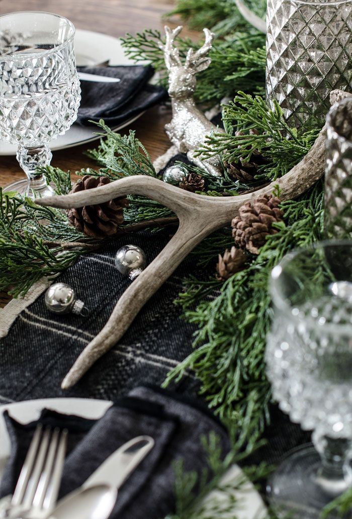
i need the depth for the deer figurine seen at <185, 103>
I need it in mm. 1022 mm
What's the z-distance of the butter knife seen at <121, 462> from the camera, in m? 0.66 m
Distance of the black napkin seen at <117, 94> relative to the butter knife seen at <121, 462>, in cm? 56 cm
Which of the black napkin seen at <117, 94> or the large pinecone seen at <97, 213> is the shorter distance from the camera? the large pinecone
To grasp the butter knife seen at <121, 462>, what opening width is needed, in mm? 21 mm
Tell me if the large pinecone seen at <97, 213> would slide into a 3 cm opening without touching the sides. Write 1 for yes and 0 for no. 0
